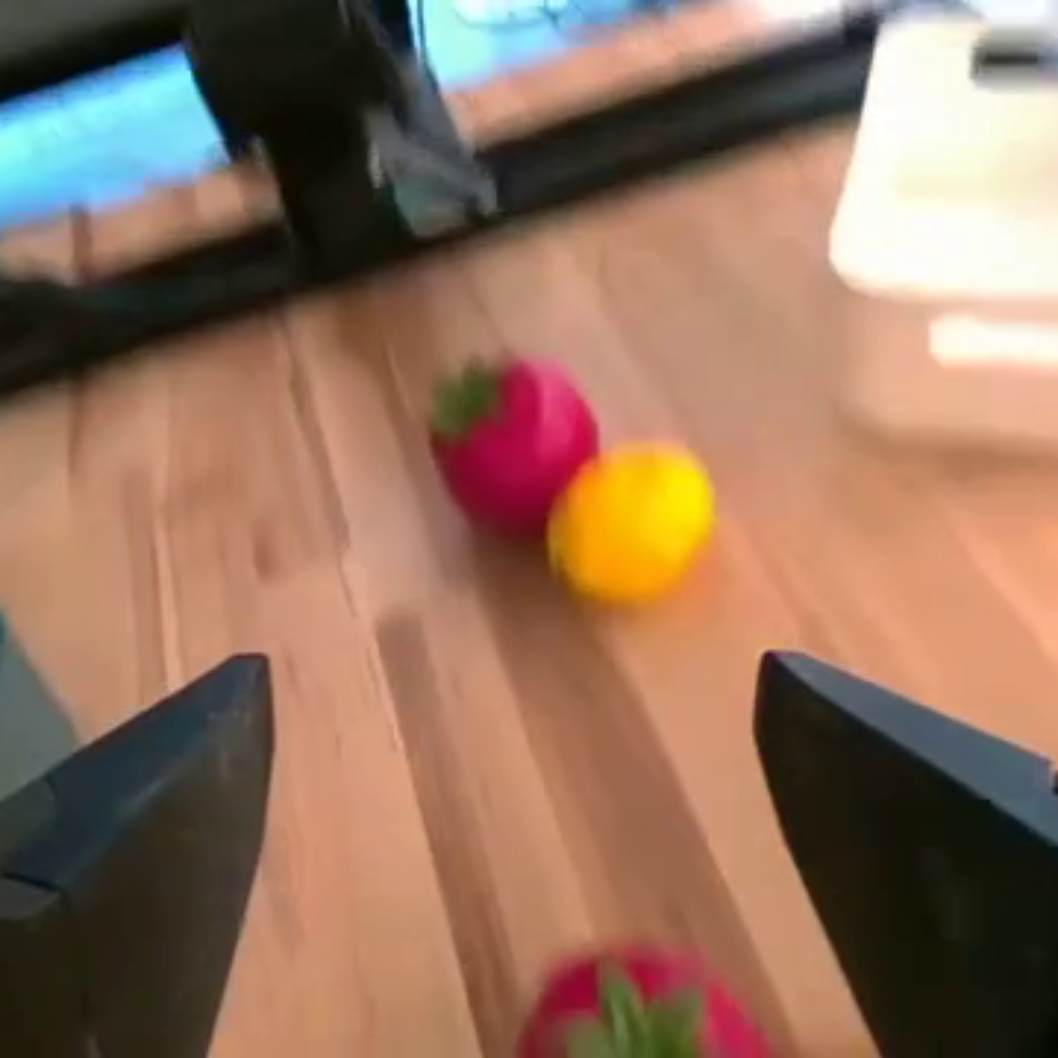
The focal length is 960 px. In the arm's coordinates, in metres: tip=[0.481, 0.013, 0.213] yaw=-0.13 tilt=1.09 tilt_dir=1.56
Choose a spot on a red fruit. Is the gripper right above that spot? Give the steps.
Red fruit: pixel (512, 442)
Spot straight below the gripper: (634, 1030)
Gap right in the image ≈ -0.019 m
Gap up in the image ≈ 0.202 m
Image right, in the arm's axes = (cos(yaw), sin(yaw)) = (cos(-0.13), sin(-0.13)) = (0.992, -0.130)
Image up, in the arm's axes = (-sin(yaw), cos(yaw)) = (0.130, 0.992)
Move = gap right * image right + gap up * image up = -0.019 * (0.992, -0.130) + 0.202 * (0.130, 0.992) = (0.007, 0.203) m
Goal = tip + move = (0.481, 0.013) + (0.007, 0.203) = (0.488, 0.216) m
Length of the move = sqrt(0.007^2 + 0.203^2) = 0.203 m
Lined up (within 0.02 m)? 0.203 >= 0.02, so no
